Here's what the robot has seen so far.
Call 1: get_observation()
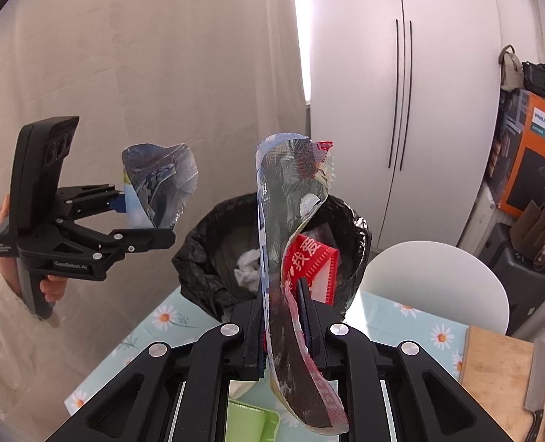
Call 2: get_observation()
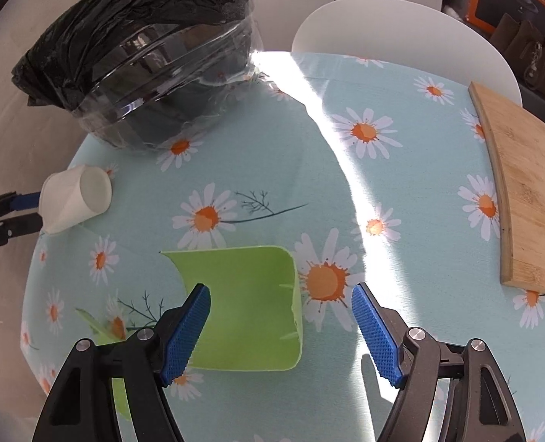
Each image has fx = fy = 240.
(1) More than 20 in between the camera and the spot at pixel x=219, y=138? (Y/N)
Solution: N
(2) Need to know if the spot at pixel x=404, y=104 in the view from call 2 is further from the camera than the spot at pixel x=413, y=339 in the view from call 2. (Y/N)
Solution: Y
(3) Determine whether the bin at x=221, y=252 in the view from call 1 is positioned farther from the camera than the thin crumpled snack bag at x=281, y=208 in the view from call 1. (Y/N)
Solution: Y
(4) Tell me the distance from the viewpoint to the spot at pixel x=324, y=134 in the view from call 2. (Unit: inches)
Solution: 7.7
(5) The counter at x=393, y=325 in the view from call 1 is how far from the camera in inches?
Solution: 14.1
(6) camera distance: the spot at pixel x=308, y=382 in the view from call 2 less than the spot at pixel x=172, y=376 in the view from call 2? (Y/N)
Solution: N
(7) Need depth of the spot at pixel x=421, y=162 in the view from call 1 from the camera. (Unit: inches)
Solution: 38.8
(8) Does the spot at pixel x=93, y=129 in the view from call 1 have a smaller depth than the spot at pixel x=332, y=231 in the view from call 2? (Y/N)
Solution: N
